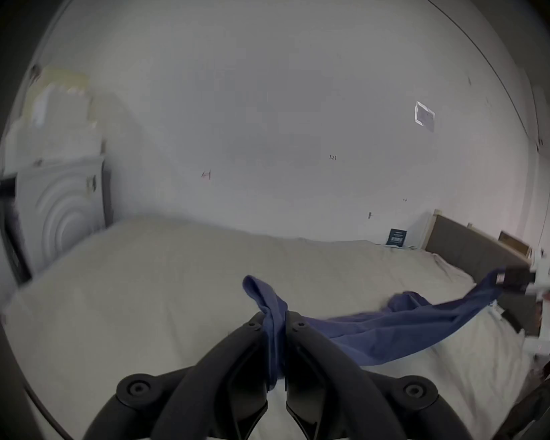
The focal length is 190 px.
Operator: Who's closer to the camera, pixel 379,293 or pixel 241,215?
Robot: Pixel 379,293.
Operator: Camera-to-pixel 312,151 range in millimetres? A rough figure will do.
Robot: 961 mm.
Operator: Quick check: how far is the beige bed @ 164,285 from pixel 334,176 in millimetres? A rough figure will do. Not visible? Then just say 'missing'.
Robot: 955 mm.
